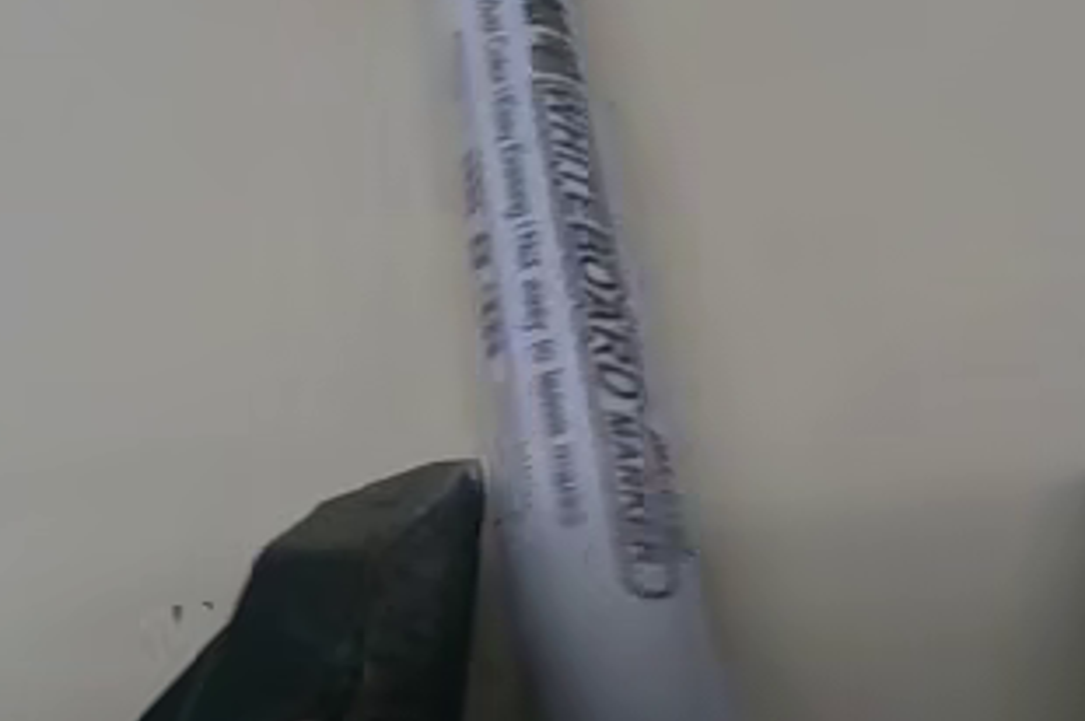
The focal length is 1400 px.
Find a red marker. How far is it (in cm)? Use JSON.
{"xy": [603, 575], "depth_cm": 9.5}
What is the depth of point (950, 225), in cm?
12.8
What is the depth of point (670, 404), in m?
0.116
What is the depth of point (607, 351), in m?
0.104
